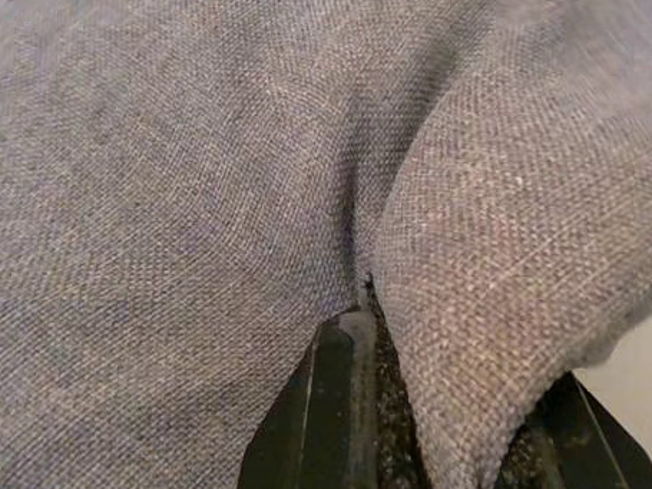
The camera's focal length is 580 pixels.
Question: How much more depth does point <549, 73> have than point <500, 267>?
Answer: ~2.5 cm

